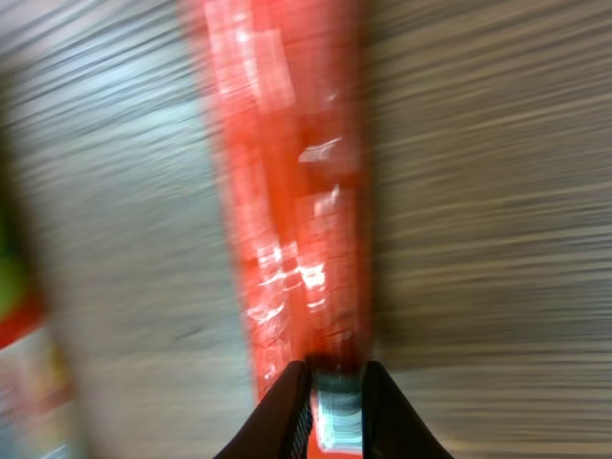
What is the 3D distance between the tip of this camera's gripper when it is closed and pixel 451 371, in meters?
0.028

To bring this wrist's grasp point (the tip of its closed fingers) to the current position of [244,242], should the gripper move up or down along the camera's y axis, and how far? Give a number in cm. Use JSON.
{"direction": "up", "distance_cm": 3.1}

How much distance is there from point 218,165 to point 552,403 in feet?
0.305

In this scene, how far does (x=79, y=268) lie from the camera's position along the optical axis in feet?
0.397

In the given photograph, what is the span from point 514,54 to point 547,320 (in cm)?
5.4

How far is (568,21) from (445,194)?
0.035 metres

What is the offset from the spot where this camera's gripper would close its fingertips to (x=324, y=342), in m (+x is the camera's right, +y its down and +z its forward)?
(-0.002, -0.008, 0.003)

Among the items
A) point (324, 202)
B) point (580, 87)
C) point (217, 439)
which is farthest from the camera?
point (217, 439)

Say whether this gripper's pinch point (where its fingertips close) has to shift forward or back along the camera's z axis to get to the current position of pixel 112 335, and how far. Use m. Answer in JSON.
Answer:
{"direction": "forward", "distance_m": 0.033}

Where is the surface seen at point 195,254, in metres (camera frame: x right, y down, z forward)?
(-0.027, 0.006, 0.106)

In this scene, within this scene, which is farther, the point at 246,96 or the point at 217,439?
the point at 217,439

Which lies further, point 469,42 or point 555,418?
point 555,418

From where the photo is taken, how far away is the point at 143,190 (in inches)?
4.08

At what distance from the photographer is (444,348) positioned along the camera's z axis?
0.093 m

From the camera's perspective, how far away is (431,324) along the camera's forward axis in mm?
92

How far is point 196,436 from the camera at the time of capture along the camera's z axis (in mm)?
134

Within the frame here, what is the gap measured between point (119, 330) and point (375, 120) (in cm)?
9.7

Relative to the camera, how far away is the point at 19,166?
11.4 centimetres

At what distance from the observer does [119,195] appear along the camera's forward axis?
4.20 inches

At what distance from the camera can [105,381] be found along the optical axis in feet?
0.450

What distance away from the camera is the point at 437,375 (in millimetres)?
97

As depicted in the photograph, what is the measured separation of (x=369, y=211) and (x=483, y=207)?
2.3cm

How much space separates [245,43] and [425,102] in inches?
1.47

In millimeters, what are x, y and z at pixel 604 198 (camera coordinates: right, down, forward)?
(55, -6, 71)

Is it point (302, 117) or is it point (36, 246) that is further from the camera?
point (36, 246)

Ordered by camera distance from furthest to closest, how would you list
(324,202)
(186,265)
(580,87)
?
(186,265), (324,202), (580,87)

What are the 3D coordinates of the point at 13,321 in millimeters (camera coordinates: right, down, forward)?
(-85, 27, 126)
